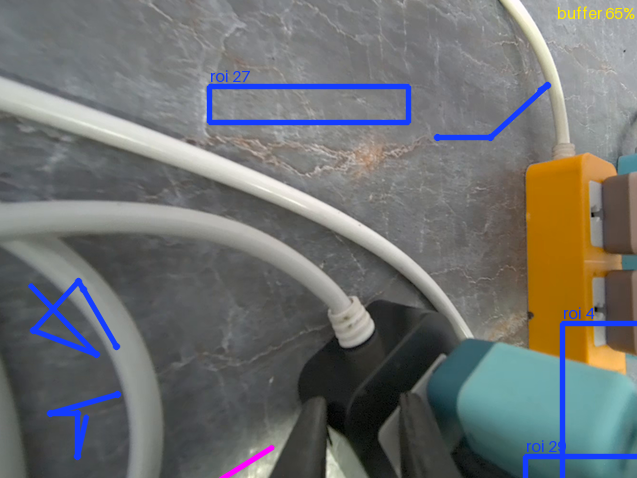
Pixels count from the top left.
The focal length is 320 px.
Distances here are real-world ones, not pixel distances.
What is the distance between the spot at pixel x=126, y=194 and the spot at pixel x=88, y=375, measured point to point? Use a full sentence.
Measured point to point, the spot at pixel x=126, y=194 and the spot at pixel x=88, y=375 are 1.8in apart.
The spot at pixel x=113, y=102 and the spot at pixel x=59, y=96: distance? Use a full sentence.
Measured in 3D, the distance from the spot at pixel x=113, y=102 to the spot at pixel x=59, y=96 is 0.4in.
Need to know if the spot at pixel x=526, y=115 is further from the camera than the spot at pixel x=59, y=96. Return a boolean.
True
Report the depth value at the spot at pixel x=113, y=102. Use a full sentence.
In this image, the depth of the spot at pixel x=113, y=102 is roughly 3.7in.
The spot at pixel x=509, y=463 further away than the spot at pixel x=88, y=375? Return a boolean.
False
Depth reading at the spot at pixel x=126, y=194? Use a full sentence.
From the lens, the spot at pixel x=126, y=194 is about 3.8in away.
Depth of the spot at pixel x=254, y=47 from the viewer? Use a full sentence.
The camera is separated from the spot at pixel x=254, y=47 by 4.5in.
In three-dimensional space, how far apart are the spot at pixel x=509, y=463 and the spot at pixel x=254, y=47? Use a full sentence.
distance from the spot at pixel x=509, y=463 to the spot at pixel x=254, y=47 is roughly 5.3in
